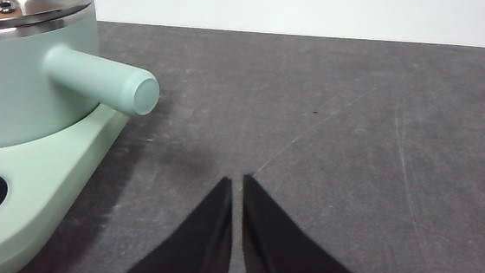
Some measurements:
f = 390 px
Scanning the image column by column from left to right, which do you reach first, the steamer or the handle?
Answer: the steamer
Looking at the front of a transparency of this image, is the handle on the left or right of the steamer?
Answer: right
